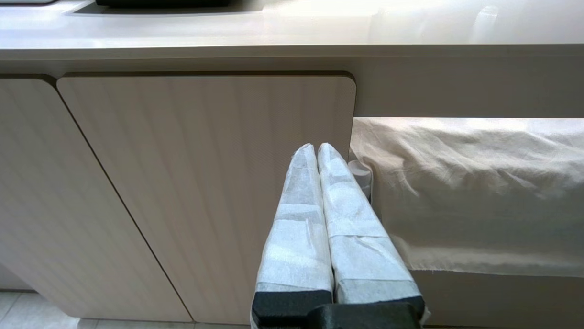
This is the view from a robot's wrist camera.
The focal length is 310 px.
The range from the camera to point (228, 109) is 43.4 centimetres.
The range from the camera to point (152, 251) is 70.0 centimetres.
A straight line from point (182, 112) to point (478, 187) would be 62.7 centimetres long.
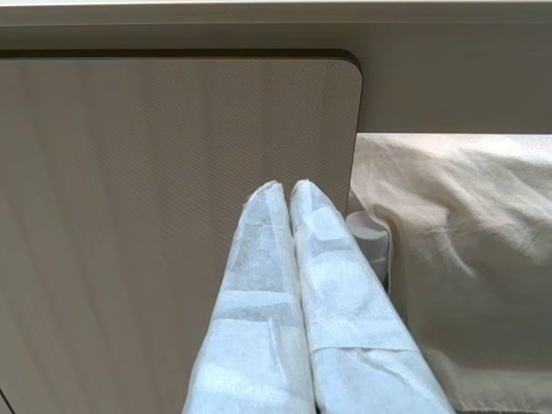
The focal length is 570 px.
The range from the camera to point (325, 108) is 42.5 centimetres.
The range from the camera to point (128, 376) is 66.6 centimetres.
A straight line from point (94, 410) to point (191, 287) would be 29.9 centimetres long.
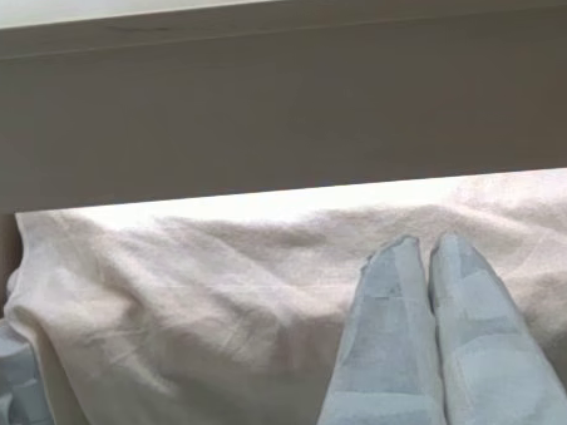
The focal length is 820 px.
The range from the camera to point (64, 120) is 42.1 centimetres.
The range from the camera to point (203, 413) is 70.5 centimetres.
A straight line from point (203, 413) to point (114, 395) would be 7.7 centimetres long.
